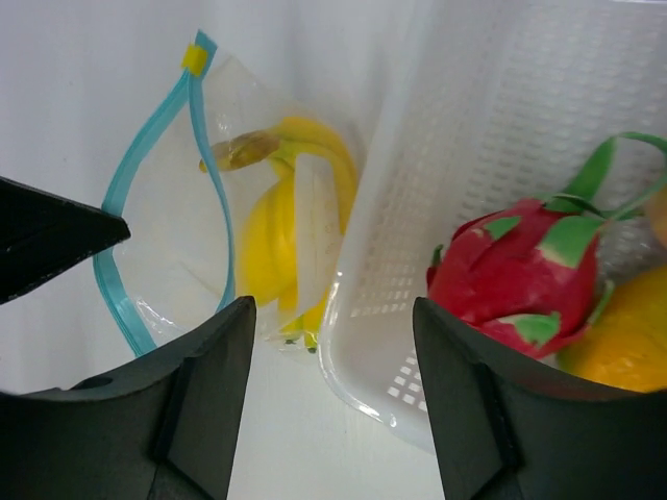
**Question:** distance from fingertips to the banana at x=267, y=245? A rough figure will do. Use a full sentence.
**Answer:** The separation between the fingertips and the banana at x=267, y=245 measures 6 inches.

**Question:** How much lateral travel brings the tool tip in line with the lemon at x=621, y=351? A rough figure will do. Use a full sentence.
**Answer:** Compared with the fingertips, the lemon at x=621, y=351 sits off to the side by 6 inches to the right.

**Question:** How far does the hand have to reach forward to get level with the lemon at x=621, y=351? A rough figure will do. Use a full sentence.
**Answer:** For the fingertips to be even with the lemon at x=621, y=351, the arm must advance 1 inch.

